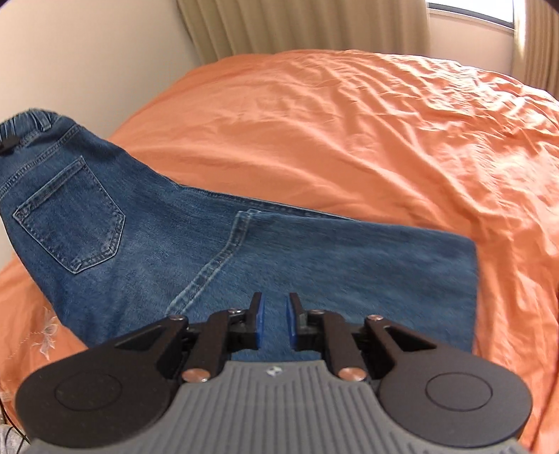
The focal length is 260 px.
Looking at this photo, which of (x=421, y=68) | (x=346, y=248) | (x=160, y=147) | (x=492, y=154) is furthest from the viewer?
(x=421, y=68)

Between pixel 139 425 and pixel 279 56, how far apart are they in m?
0.987

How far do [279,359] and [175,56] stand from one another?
5.656 feet

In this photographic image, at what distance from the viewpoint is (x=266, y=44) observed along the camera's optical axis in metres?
1.245

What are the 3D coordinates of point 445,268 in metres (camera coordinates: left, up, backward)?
(-0.170, -0.041, -0.230)

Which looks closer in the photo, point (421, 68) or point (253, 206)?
point (253, 206)

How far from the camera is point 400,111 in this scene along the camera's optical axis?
0.423 m

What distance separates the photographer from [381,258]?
256mm

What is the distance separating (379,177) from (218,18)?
5.143ft

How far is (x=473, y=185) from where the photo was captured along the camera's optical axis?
28.0 cm

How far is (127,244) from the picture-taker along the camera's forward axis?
1.084 feet

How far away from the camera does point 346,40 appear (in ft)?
3.548

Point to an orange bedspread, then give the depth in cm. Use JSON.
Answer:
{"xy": [349, 139], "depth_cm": 39.0}

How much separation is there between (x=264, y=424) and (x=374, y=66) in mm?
790

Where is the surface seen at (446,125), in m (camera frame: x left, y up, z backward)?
(-0.298, 0.183, -0.380)

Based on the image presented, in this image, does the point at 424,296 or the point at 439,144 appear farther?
the point at 439,144

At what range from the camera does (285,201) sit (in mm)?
335

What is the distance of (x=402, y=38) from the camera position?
946 millimetres
